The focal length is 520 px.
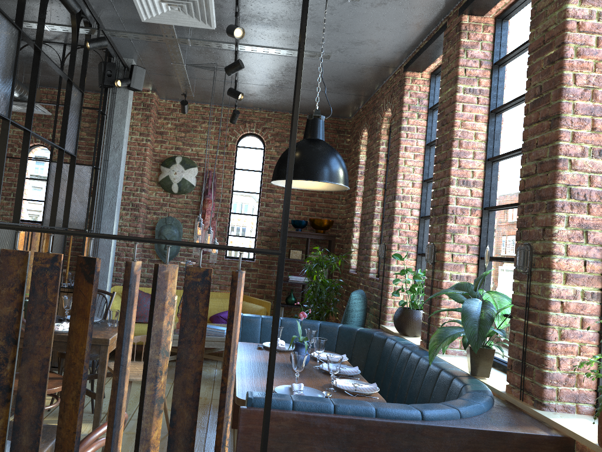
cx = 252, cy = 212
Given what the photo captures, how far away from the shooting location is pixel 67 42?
5.32 meters

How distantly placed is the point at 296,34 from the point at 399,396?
308cm

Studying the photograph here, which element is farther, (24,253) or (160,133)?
(160,133)

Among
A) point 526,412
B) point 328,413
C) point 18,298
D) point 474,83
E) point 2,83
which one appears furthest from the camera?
point 474,83

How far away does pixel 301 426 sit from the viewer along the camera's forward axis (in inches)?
81.1

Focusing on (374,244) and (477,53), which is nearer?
(477,53)

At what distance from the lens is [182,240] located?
705 cm

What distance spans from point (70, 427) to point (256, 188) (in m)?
6.22

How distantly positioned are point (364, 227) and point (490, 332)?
3.05 m

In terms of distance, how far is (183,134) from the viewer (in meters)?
7.14

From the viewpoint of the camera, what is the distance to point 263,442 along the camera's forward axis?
1.11 metres

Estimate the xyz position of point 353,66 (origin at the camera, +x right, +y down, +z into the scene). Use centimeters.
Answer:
(102, -148, 523)

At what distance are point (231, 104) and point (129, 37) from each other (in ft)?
8.44

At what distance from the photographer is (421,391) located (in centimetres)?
318

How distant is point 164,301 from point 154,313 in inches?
1.4

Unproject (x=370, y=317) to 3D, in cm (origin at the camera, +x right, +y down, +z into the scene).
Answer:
(120, 106, 523)

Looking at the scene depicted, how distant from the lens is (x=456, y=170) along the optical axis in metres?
3.61

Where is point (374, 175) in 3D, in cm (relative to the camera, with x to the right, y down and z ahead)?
(134, -40, 564)

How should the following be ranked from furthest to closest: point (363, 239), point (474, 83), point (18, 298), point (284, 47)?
point (363, 239) > point (284, 47) > point (474, 83) > point (18, 298)

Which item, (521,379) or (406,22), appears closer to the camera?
(521,379)

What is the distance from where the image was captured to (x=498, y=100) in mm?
3619

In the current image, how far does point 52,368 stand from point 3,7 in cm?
343

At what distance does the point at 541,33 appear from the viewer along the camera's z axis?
2.63m
